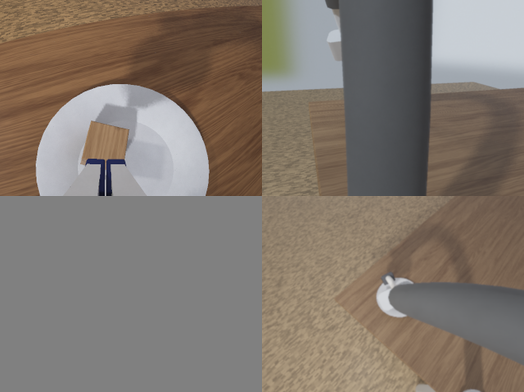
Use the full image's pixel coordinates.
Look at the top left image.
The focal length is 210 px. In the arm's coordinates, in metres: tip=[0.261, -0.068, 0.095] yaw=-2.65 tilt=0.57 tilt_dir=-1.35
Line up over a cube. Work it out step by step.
Cube: at (104, 142)
Spot straight below the gripper: (91, 178)
Error right in the picture ≈ 0.007 m
Error up in the picture ≈ 0.028 m
Picture right, in the arm's axes = (cos(yaw), sin(yaw)) = (cos(-2.65), sin(-2.65)) = (-0.882, -0.472)
Picture up, in the arm's axes = (-sin(yaw), cos(yaw)) = (0.472, -0.882)
Move = error right · picture right + error up · picture up = 0.007 · (-0.882, -0.472) + 0.028 · (0.472, -0.882) = (0.007, -0.028) m
Target = tip + move = (0.261, -0.068) + (0.007, -0.028) = (0.268, -0.096) m
Length of the move = √(0.007² + (-0.028)²) = 0.029 m
Lined up to begin with (within 0.02 m)? 0.029 ≥ 0.02, so no
